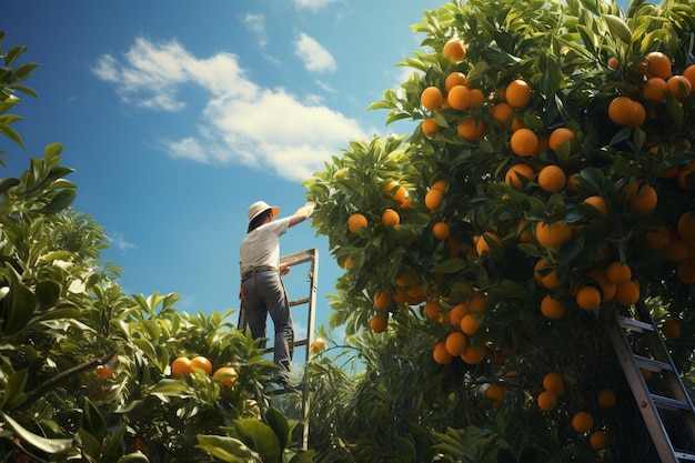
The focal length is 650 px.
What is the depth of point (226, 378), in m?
2.84
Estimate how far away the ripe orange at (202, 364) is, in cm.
285.4
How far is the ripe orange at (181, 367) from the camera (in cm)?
278.1
